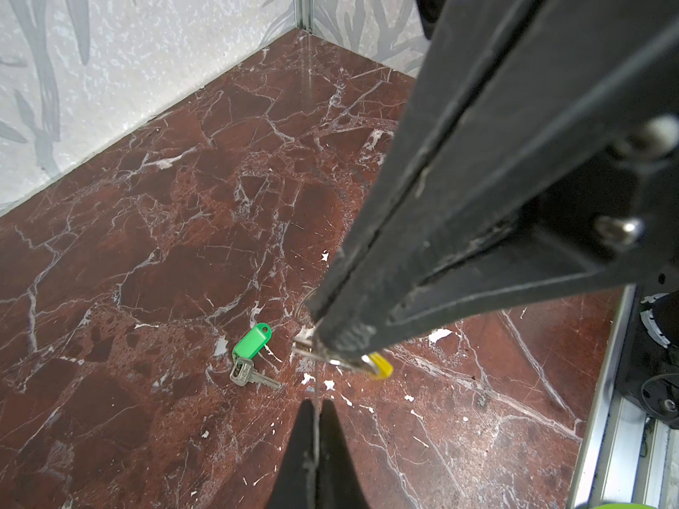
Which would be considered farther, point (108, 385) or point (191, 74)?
point (191, 74)

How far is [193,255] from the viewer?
0.36 meters

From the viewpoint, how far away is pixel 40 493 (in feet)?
0.78

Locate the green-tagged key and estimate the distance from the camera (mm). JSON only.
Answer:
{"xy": [252, 342], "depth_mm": 308}

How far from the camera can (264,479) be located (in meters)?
0.26

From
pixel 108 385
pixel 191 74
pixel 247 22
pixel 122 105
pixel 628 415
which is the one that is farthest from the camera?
pixel 247 22

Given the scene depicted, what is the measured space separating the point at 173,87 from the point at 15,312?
418 millimetres

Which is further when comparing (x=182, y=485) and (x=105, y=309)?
(x=105, y=309)

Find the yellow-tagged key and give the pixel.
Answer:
(380, 366)

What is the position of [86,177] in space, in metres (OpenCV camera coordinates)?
(-0.384, -0.109, 0.405)

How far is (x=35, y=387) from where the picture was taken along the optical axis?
0.27m

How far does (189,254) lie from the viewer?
0.36 metres

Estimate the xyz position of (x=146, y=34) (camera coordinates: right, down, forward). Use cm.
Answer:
(-31.7, -33.7, 44.4)

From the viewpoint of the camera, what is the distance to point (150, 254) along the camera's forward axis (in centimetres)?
35.3

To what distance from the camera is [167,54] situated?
48.4cm

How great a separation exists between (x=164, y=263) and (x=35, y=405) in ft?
0.58

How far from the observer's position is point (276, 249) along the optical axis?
0.37 meters

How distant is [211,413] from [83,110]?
1.560ft

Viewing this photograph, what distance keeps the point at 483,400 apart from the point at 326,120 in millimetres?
440
